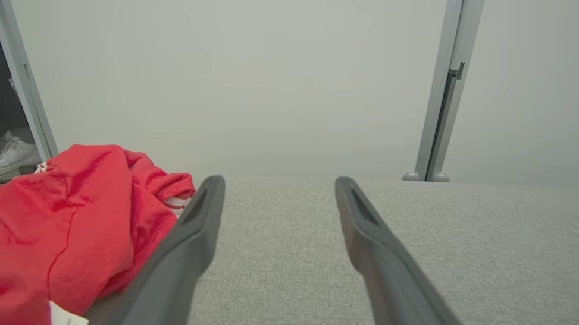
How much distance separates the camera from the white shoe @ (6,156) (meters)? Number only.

1.215

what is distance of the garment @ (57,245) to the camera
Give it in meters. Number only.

0.208

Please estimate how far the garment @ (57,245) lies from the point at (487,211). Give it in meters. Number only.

0.437

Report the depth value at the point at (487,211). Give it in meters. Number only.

0.351

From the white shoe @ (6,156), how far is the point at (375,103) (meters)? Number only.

1.526

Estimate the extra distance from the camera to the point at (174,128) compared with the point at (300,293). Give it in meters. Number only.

0.494

